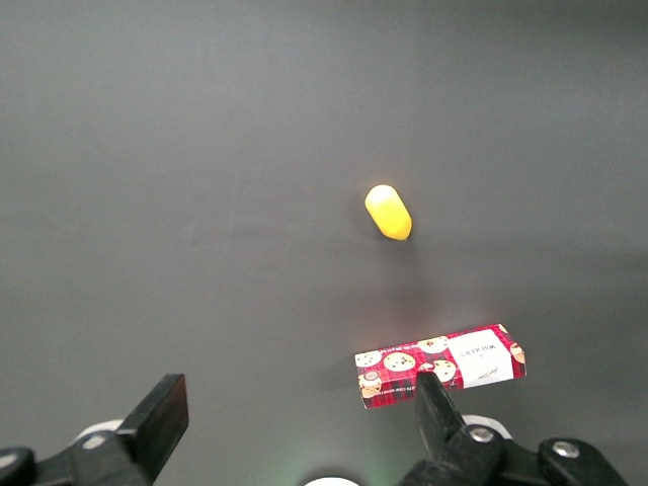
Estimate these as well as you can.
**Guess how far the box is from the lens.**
59.4 cm

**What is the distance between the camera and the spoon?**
No spoon in view, so I can't say.

